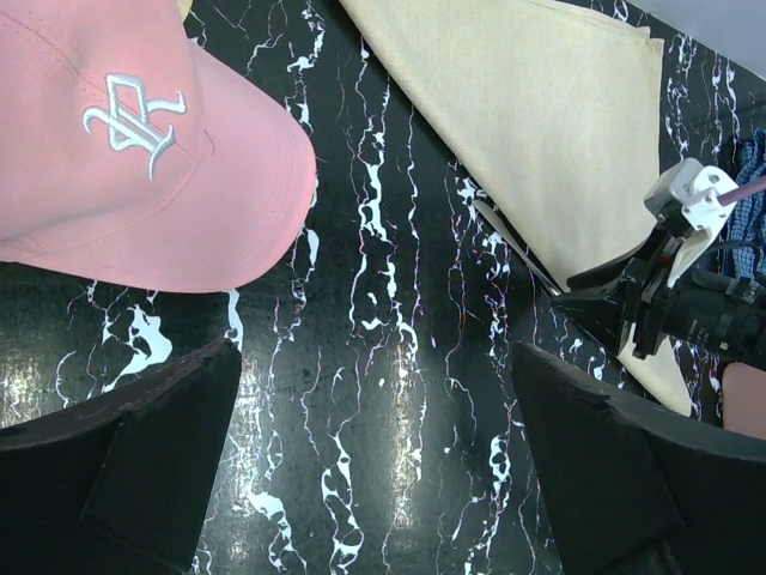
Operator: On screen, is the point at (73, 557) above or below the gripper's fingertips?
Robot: The point at (73, 557) appears below the gripper's fingertips in the photo.
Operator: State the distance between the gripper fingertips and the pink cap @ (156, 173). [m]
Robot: Roughly 0.16 metres.
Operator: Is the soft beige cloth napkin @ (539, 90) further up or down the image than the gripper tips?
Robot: The soft beige cloth napkin @ (539, 90) is further up in the image.
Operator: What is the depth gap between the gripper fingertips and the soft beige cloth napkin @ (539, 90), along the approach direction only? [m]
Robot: 0.38 metres.
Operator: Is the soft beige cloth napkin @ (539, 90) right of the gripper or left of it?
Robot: Confirmed: right.
